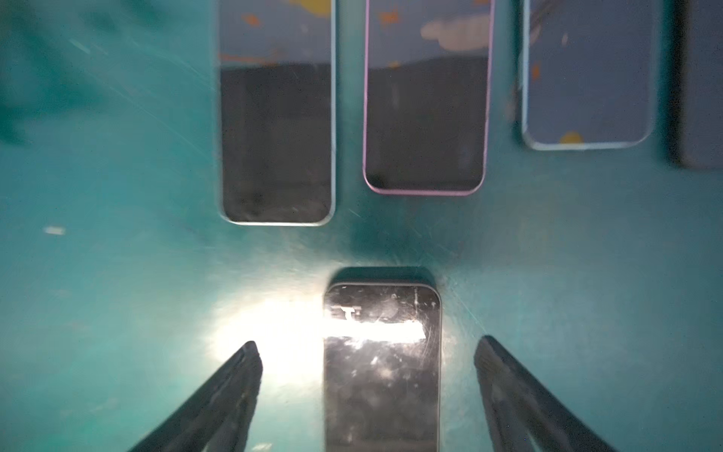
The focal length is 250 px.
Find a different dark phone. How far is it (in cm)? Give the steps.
Pixel: (382, 319)
Opposite edges: (324, 367), (439, 367)
Apparent size = 439 - 324 = 115 px
Physical size ≈ 7.0 cm
Depth = focal length * physical size / apparent size = 250 * 7.0 / 115 = 15.2 cm
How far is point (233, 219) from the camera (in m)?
0.160
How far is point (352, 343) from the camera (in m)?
0.157
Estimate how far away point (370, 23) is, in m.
0.150
